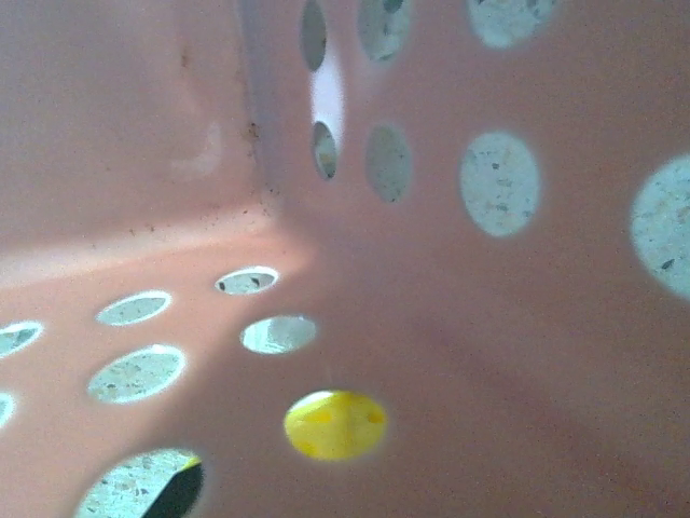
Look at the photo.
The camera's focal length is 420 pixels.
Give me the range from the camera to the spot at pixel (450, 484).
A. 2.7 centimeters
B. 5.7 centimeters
B
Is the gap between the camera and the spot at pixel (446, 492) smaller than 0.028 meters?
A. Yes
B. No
B
